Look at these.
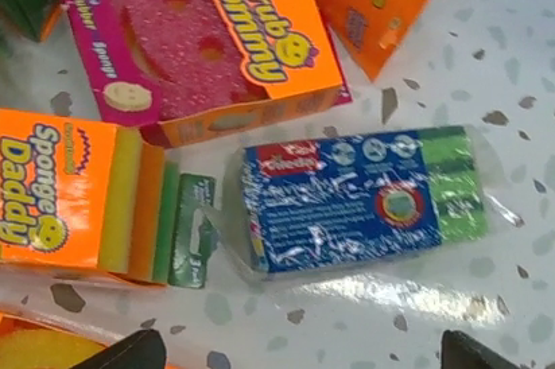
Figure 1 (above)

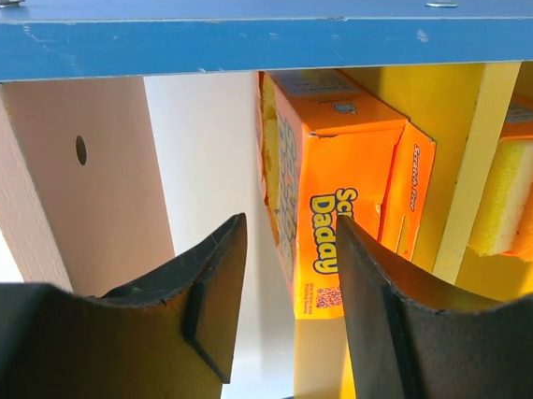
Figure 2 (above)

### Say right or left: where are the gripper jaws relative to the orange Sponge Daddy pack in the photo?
left

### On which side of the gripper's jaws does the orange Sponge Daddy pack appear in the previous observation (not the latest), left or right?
left

